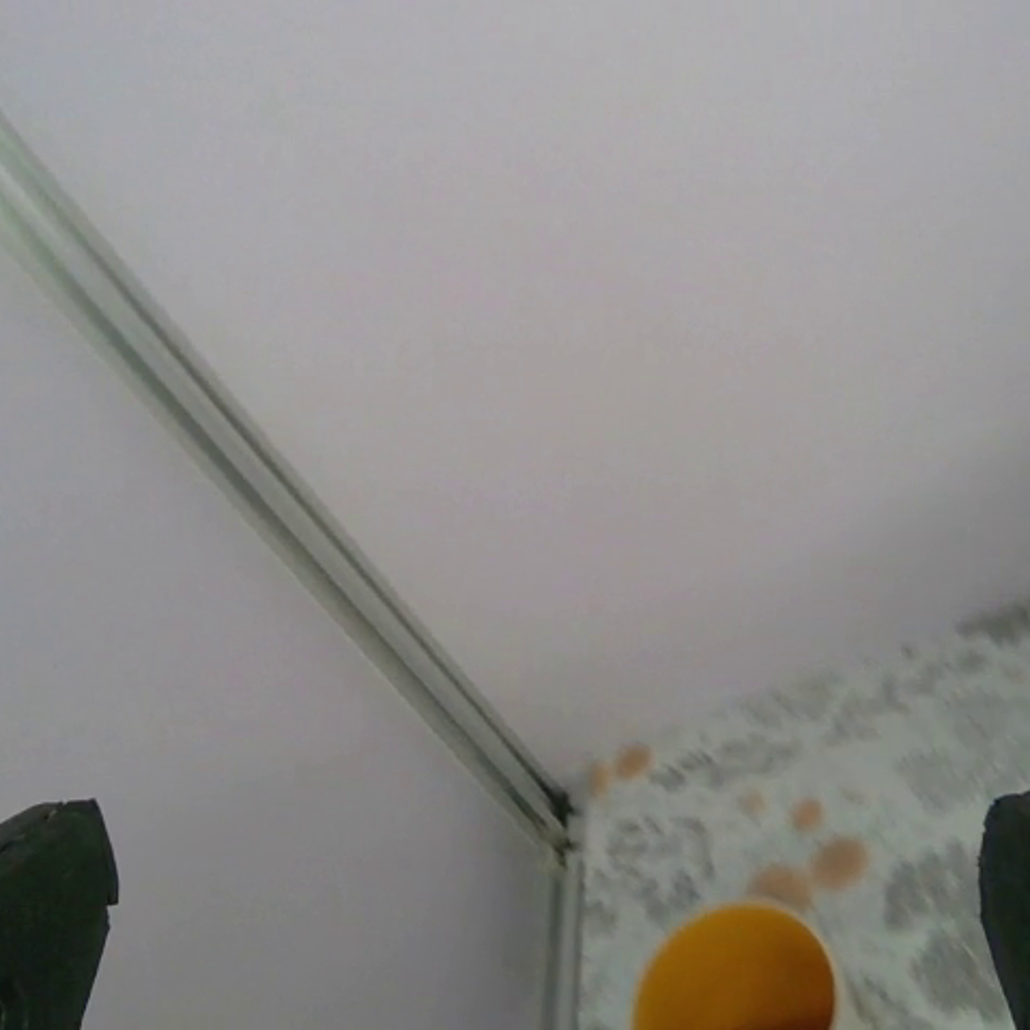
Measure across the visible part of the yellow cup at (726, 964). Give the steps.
True span ≈ 7.2 cm
Endpoints: (648, 964), (831, 964)
Span in pixels = 831 - 648 = 183 px
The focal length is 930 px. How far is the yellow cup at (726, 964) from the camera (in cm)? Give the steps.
Distance from the camera = focal length × true span / span in pixels = 930 × 7.2 / 183 = 36.6 cm
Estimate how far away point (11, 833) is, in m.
0.082
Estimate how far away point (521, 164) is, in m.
0.449
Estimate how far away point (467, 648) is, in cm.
62.8
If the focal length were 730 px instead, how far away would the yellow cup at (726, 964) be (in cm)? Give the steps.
Distance from the camera = focal length × true span / span in pixels = 730 × 7.2 / 183 = 28.7 cm
